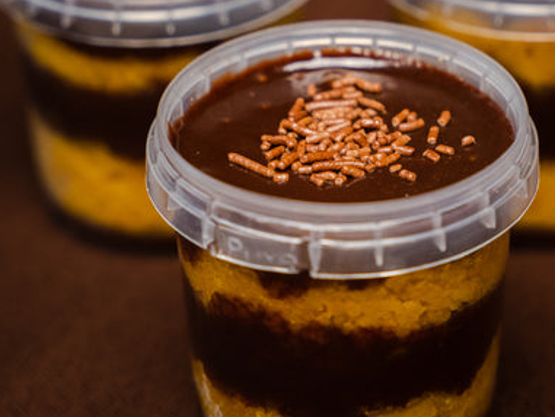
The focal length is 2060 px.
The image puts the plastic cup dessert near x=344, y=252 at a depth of 35.2 centimetres.
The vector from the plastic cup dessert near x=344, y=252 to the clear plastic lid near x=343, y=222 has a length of 0.5 centimetres.
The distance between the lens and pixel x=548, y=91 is 42.8 centimetres.
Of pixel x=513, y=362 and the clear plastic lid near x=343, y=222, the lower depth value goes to the clear plastic lid near x=343, y=222.
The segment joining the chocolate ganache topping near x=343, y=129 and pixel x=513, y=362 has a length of 7.1 centimetres.
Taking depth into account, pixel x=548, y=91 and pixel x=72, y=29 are 9.9 centimetres apart.
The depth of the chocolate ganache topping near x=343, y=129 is 37.8 centimetres.
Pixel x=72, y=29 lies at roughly 42.6 centimetres from the camera.
